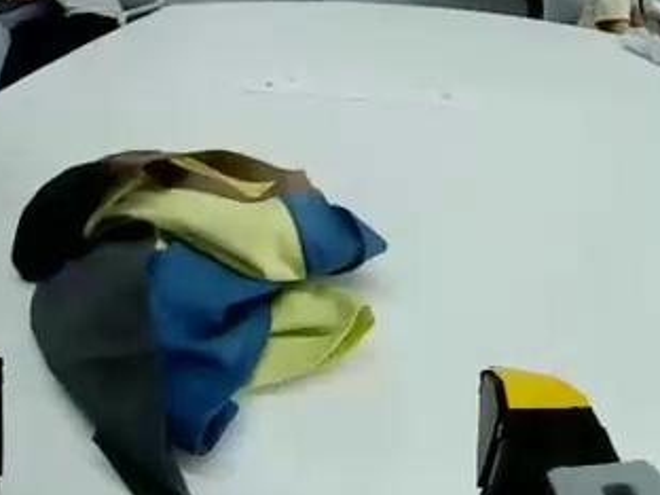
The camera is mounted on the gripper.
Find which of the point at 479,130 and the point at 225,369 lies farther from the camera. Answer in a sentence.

The point at 479,130 is further.

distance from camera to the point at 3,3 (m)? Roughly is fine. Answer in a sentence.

That's 1.59 meters.

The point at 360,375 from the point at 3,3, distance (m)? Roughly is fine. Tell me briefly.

Somewhere around 2.52 meters.

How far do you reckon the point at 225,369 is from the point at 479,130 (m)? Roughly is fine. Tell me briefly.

0.37 meters

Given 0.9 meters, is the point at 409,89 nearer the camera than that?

Yes

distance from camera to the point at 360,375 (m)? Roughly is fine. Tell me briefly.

0.24 meters or so.

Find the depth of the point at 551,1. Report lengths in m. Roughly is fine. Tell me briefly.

About 1.39 meters from the camera.

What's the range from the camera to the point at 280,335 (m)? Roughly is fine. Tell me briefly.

About 0.25 meters from the camera.

